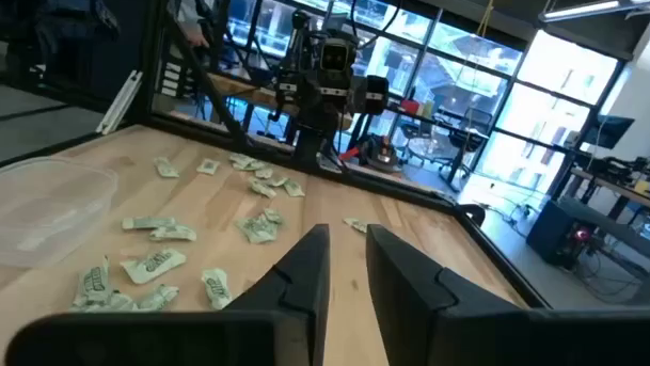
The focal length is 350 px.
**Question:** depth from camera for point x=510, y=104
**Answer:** Around 430.3 cm.

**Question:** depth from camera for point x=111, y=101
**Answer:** Around 72.6 cm.

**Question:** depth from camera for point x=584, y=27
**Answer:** Around 400.0 cm.

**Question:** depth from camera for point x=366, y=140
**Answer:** Around 290.4 cm.

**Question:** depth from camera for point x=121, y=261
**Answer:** Around 33.5 cm.

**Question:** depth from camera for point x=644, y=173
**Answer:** Around 304.4 cm.

